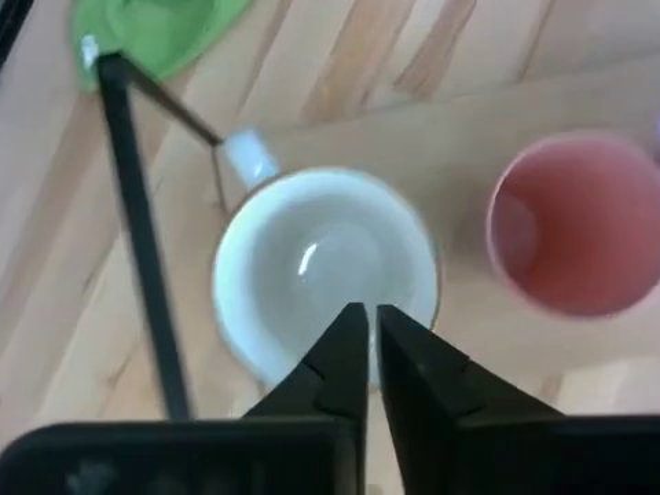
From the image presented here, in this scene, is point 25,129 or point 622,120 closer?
point 622,120

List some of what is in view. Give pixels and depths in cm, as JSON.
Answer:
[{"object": "white handle", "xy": [252, 158], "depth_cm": 20.3}]

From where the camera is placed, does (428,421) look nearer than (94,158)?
Yes

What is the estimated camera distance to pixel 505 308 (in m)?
0.30

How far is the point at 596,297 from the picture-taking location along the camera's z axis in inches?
8.16

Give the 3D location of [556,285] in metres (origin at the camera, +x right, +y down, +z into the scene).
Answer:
(0.125, 0.021, 0.245)

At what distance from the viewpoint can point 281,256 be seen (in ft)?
0.62

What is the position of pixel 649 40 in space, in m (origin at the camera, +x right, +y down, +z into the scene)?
(0.249, -0.161, 0.339)

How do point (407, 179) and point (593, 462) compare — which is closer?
point (593, 462)

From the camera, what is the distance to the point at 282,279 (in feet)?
0.63

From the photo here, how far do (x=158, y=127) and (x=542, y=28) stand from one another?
1.013ft

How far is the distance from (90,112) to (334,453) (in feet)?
1.27

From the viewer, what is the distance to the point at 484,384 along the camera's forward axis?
6.7cm

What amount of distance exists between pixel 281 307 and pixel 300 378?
0.402ft

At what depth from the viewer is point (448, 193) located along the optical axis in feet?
0.98

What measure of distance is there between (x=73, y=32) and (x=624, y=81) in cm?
40.4

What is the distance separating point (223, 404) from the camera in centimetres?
34.4

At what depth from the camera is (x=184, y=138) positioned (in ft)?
1.15
